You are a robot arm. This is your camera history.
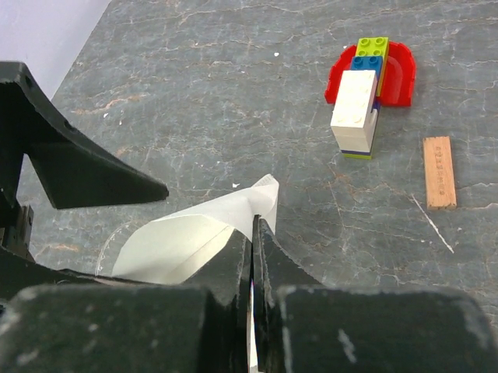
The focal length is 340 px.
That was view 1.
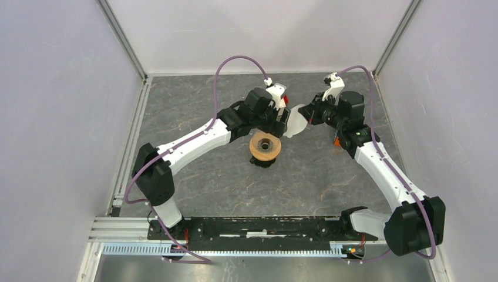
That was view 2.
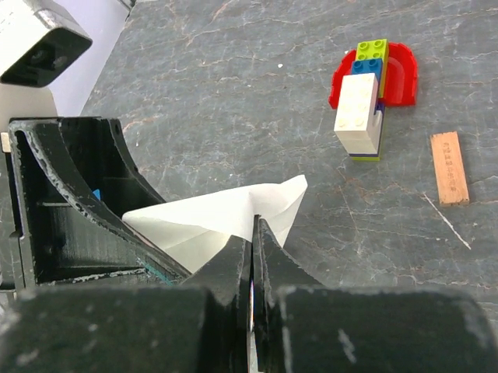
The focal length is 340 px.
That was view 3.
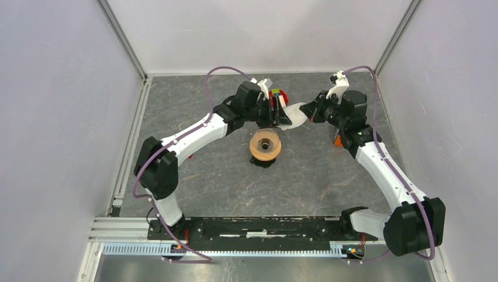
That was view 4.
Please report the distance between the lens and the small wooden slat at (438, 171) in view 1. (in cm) It's roughly 32.8 centimeters from the lens.
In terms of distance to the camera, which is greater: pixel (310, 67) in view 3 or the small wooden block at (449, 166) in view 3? Pixel (310, 67) in view 3 is further away.
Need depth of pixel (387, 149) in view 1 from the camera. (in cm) Roughly 37.2 centimeters.
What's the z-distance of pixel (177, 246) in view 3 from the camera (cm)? Depth: 18.8 centimeters.
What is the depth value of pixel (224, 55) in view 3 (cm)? Somewhere near 56.6 centimeters.
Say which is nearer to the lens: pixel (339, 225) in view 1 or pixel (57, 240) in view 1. Pixel (339, 225) in view 1 is in front.
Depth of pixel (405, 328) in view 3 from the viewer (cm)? Maybe 3.1 centimeters.
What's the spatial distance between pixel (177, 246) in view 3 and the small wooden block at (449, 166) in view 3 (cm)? It comes to 27.8 centimeters.
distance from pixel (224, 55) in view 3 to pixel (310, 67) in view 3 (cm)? About 17.0 centimeters, straight-line.
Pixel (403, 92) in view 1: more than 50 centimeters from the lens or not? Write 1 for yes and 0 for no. 0
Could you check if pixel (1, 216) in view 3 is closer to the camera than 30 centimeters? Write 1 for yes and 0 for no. 1
